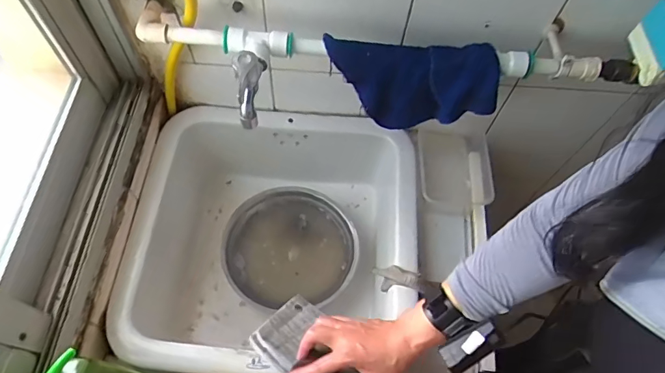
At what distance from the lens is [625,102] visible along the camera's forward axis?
826 mm

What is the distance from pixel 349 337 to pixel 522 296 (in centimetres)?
21.4

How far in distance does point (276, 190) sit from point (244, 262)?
16.3 cm

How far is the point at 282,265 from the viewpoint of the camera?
83.3cm

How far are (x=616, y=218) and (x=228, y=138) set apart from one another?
68.6 cm

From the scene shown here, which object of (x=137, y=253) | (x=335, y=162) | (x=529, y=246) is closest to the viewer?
(x=529, y=246)

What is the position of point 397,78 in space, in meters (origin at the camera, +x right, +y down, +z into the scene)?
(0.090, -0.151, 0.622)

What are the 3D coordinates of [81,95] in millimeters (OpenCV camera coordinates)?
(-371, -134, 660)

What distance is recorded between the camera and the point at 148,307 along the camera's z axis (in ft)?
2.441

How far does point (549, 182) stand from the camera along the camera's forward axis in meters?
1.020

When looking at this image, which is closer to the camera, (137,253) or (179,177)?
(137,253)

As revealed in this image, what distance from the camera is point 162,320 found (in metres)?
0.754

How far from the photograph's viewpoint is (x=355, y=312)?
885mm

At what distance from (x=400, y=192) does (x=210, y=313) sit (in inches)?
16.18

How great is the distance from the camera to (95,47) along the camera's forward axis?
66.1 centimetres

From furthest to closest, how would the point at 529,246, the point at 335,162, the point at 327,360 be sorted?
the point at 335,162 > the point at 327,360 > the point at 529,246

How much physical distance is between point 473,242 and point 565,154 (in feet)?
1.085

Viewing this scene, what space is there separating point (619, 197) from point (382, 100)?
388mm

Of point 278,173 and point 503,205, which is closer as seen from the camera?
point 278,173

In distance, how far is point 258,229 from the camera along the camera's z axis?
85.2 centimetres

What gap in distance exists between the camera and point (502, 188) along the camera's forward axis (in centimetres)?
104.5

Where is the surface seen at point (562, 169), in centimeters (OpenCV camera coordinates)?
(51.0, -3.7, 99.0)

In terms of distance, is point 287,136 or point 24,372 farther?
point 287,136
